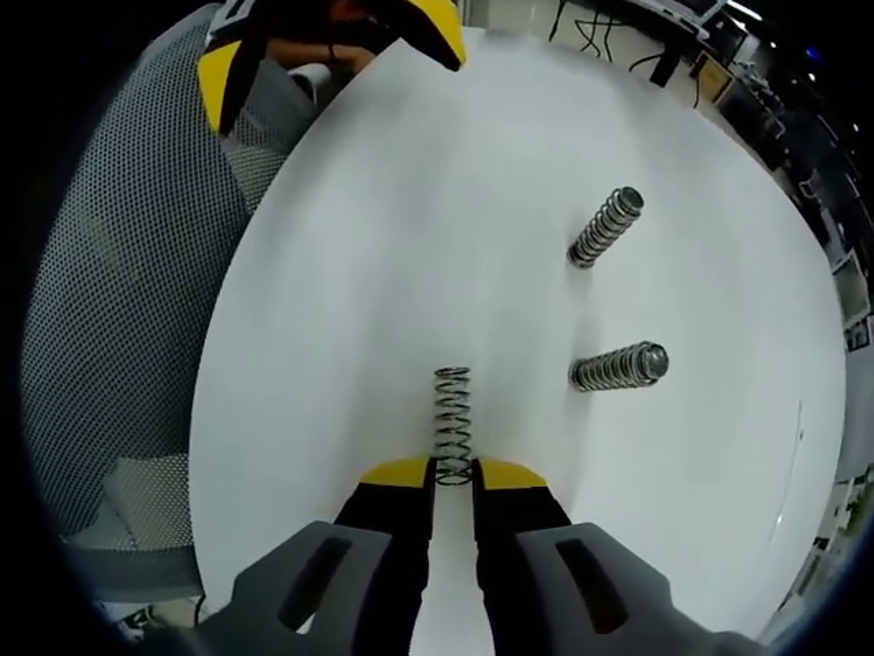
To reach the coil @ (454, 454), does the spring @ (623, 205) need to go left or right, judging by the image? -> Left.
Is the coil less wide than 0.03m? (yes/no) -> Yes.
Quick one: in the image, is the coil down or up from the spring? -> Down.
